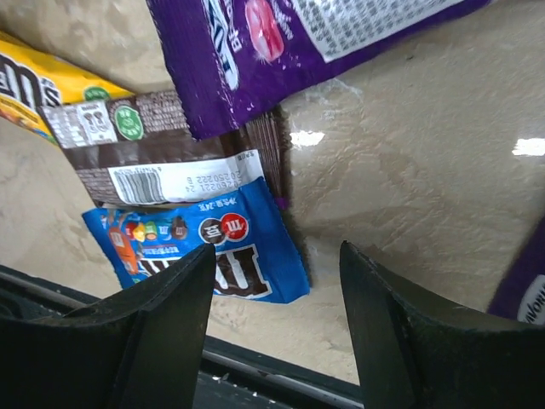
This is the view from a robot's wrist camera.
Question: How far does the yellow bag @ (37, 78) lie from the point of view of this shot? Measure in inches.
Answer: 6.6 inches

Question: How far left or right of the fingertips is the yellow bag @ (37, 78)? Measure in inches.
Answer: 4.8 inches to the left

Question: The purple bag @ (239, 55): nearer than 2 inches to the end effector's fingertips?
Answer: no

Question: What's the range from the camera to the blue bag @ (260, 267)? Measure in inches.
Answer: 6.2 inches

Question: What's the sideways correction so the jaws line up with the blue bag @ (260, 267)? Measure in inches.
Answer: 0.3 inches to the left

